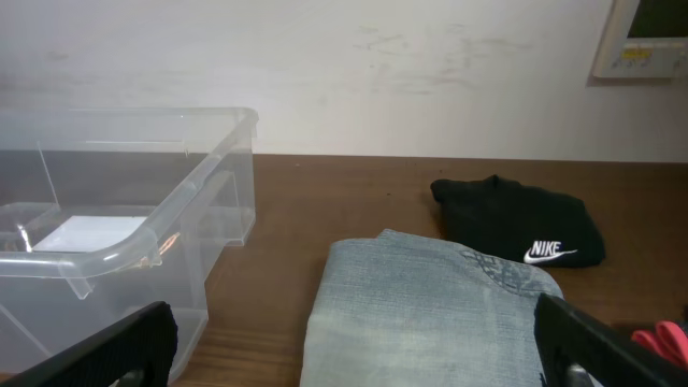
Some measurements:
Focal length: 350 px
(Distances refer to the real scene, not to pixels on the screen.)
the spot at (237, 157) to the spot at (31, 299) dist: 19.9 cm
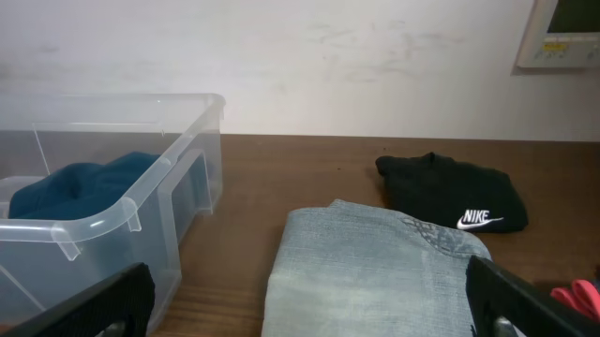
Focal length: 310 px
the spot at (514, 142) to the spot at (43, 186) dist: 74.3 cm
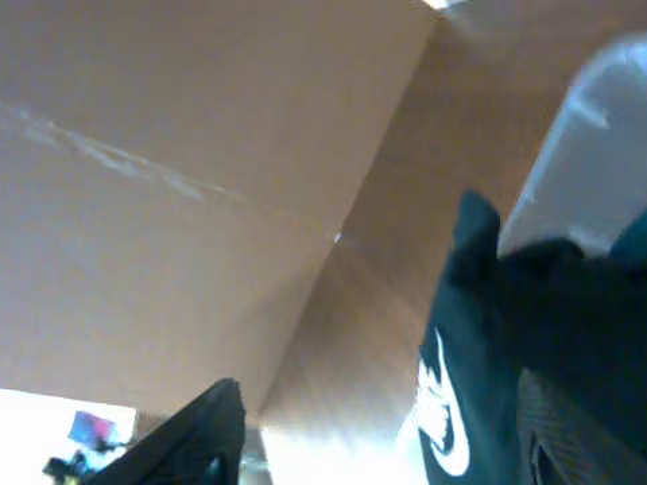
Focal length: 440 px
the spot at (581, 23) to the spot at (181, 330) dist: 70.5 cm
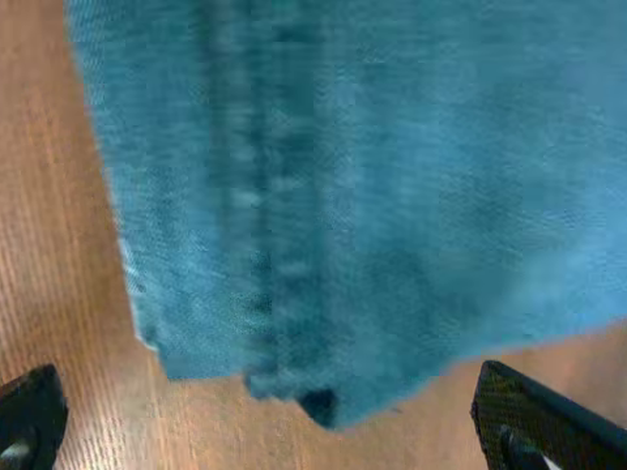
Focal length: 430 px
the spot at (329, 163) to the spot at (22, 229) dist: 10.9 cm
